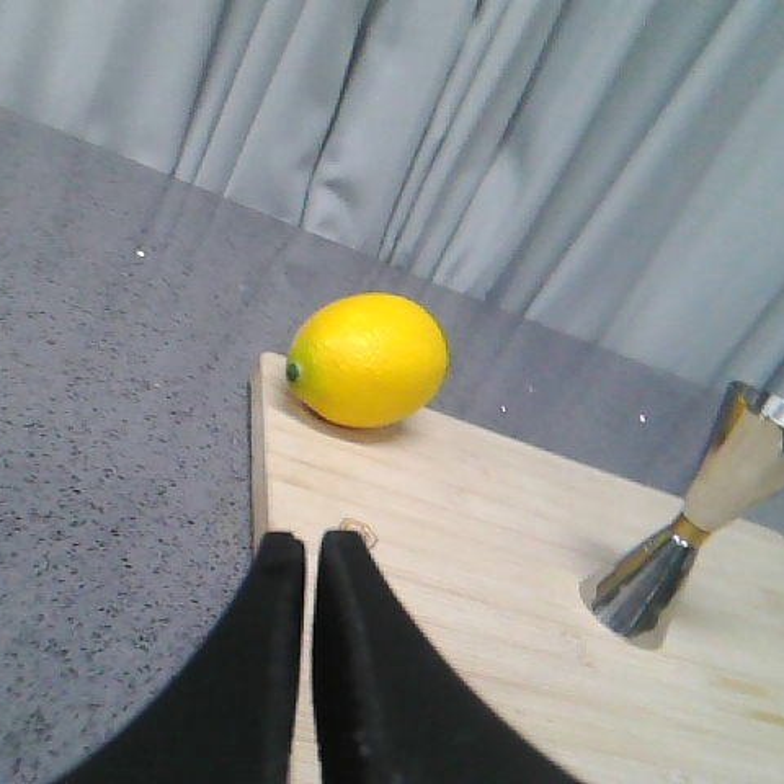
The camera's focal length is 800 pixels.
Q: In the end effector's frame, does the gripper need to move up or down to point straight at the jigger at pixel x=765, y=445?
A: Down
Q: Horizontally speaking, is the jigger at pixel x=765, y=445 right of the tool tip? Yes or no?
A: Yes
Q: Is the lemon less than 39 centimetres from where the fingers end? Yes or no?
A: Yes
